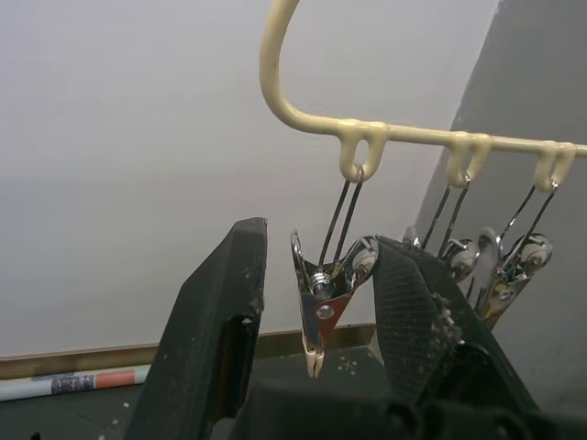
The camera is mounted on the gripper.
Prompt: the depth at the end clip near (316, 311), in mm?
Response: 114 mm

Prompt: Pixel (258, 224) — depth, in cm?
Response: 9.4 cm

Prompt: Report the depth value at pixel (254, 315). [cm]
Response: 6.5 cm

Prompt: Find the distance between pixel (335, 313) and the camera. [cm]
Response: 11.4 cm

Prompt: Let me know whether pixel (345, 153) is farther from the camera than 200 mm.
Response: No

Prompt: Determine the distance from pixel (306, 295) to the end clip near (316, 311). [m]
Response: 0.006 m

